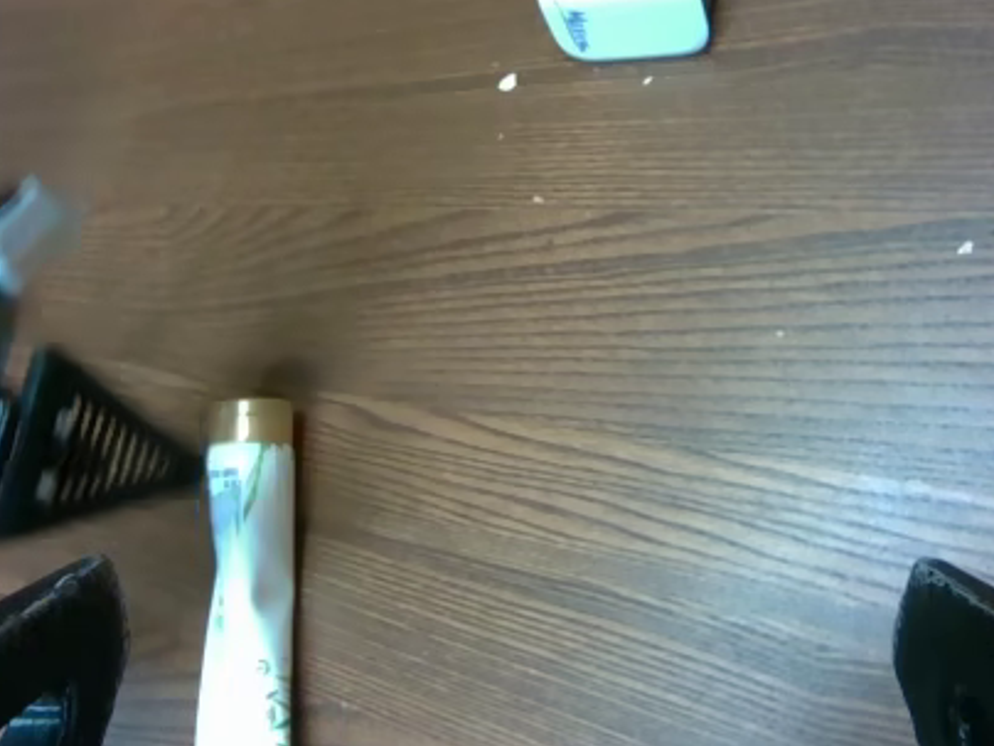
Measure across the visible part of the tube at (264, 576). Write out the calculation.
True size: about 4.3 cm
Edge pixels: (215, 576), (296, 576)
Size in the image = 296 - 215 = 81 px
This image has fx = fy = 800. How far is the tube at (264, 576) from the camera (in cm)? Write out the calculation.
Depth = focal length * true size / size in the image = 800 * 4.3 / 81 = 42.5 cm
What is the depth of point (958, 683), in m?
0.082
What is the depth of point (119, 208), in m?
0.634
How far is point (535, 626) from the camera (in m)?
0.387
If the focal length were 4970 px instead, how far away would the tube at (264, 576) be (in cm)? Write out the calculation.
Depth = focal length * true size / size in the image = 4970 * 4.3 / 81 = 263.8 cm
